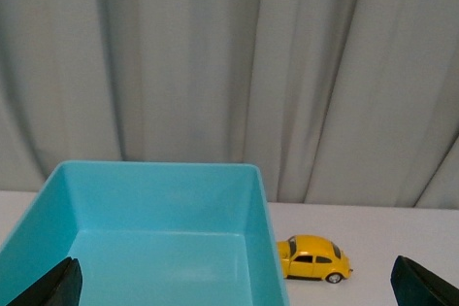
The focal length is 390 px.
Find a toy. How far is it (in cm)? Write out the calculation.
Pixel: (311, 256)
Opposite edges: (311, 278), (317, 236)
Size in the image = sqrt((317 - 311)**2 + (278 - 236)**2) = 42 px
True size ~ 4.9 cm
Distance from the camera = focal length * true size / size in the image = 390 * 4.9 / 42 = 45.5 cm
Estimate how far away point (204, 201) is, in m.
0.490
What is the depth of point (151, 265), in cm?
46.1
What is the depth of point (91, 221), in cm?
50.9
